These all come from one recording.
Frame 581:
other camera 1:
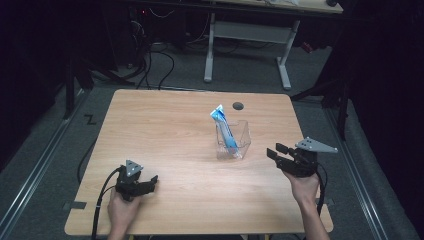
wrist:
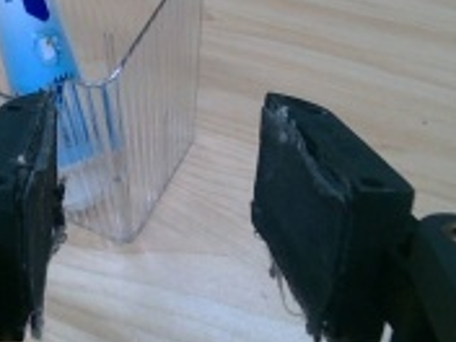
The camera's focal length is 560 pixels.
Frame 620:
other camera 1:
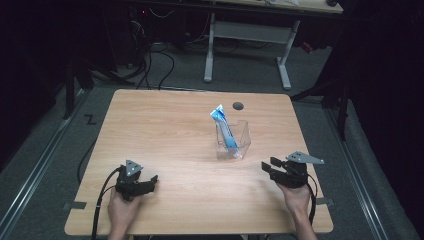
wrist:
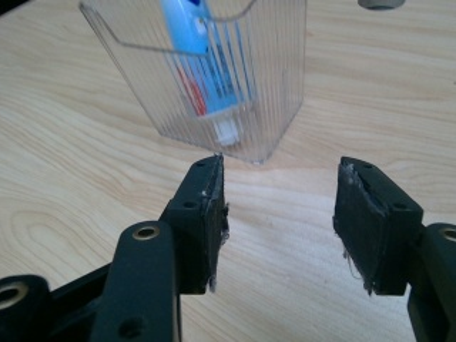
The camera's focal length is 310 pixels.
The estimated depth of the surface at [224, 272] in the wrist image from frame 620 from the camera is 173 mm.
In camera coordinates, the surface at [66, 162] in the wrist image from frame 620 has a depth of 263 mm.
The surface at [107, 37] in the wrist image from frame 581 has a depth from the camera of 279 mm.
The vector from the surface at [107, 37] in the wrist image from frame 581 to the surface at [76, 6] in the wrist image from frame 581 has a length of 22 mm.
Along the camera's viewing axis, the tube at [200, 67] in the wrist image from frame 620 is 165 mm out.
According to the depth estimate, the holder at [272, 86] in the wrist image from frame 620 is 182 mm from the camera.
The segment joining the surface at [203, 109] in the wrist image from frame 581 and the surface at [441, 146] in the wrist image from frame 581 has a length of 120 mm.
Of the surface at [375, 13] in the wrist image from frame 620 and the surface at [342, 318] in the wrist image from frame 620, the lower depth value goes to the surface at [342, 318] in the wrist image from frame 620.
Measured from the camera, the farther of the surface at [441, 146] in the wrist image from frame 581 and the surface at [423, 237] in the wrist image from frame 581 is the surface at [441, 146] in the wrist image from frame 581.
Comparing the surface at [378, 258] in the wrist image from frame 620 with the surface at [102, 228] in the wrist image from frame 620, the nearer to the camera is the surface at [378, 258] in the wrist image from frame 620.
